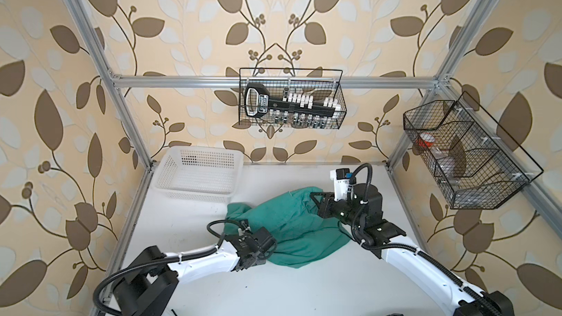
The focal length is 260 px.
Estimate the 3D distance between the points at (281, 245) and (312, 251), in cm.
11.1
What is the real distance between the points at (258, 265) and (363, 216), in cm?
35.3
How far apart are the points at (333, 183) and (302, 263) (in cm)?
33.6
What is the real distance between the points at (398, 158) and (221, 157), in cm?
83.4
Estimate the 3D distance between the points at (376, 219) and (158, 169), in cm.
85.2
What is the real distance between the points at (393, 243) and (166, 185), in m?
0.88
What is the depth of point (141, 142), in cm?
116.6
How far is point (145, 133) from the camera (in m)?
1.14
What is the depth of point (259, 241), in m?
0.68
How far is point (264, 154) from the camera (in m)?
1.23
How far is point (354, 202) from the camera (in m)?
0.64
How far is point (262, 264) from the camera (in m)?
0.79
